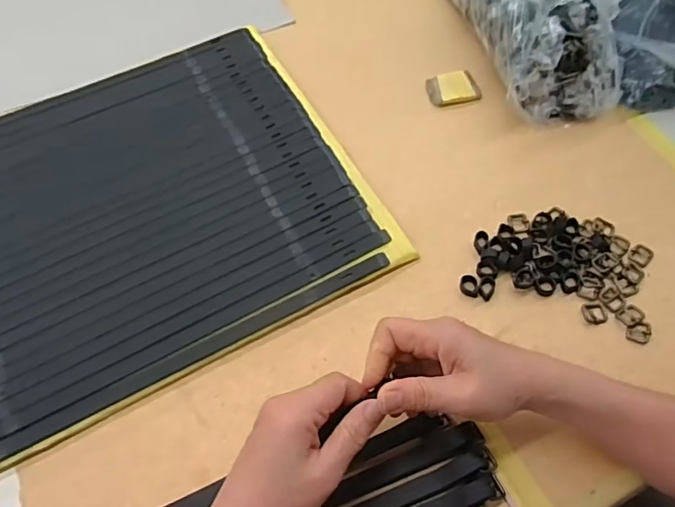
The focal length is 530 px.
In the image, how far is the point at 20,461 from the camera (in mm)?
444

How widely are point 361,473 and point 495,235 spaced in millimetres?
258

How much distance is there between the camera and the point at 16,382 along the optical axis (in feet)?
1.561

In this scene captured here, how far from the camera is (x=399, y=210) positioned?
545 millimetres

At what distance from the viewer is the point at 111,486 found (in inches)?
16.82

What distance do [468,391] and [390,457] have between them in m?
0.108

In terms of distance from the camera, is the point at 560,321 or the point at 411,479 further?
the point at 560,321

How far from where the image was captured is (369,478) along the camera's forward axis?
1.336ft

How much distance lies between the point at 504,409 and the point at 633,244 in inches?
10.32

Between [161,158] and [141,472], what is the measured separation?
32.7 centimetres

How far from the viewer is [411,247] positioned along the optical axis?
515mm

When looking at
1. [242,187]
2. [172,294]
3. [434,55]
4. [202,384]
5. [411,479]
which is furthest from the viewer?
[434,55]

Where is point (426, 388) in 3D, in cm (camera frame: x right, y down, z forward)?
(6.1, 9.1, 34.7)

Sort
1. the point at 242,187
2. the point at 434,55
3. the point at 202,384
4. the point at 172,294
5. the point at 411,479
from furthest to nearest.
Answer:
1. the point at 434,55
2. the point at 242,187
3. the point at 172,294
4. the point at 202,384
5. the point at 411,479

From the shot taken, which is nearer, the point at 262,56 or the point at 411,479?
the point at 411,479

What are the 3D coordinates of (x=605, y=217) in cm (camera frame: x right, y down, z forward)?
(28.0, -3.7, 53.0)

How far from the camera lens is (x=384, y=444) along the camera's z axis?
0.417m

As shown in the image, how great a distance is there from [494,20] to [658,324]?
372mm

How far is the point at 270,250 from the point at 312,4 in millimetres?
388

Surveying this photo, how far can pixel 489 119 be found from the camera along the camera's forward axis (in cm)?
60.9

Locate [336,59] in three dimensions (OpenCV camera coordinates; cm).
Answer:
(0.2, -23.5, 67.9)

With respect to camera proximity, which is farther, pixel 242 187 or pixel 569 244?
pixel 242 187

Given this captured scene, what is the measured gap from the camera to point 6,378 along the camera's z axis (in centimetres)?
47.9
